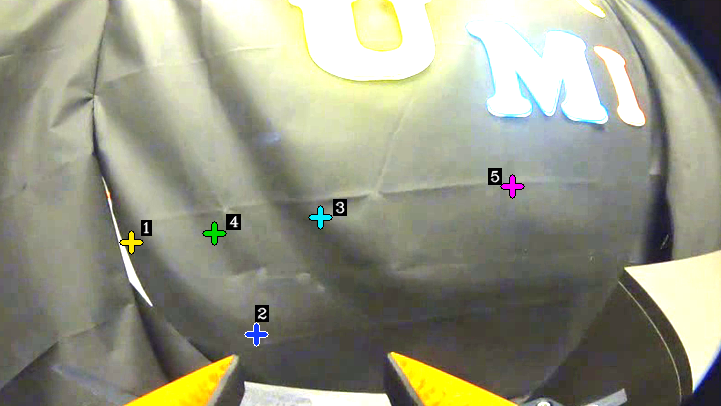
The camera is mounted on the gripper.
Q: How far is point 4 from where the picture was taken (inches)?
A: I'd say 22.7 inches.
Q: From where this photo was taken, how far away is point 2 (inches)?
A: The camera is 25.4 inches from point 2.
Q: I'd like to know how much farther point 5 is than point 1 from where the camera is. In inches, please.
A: By about 5.7 inches.
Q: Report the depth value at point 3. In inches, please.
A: Approximately 24.5 inches.
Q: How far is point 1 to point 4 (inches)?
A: Best guess: 7.9 inches.
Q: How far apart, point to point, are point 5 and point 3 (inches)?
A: Just about 18.0 inches.
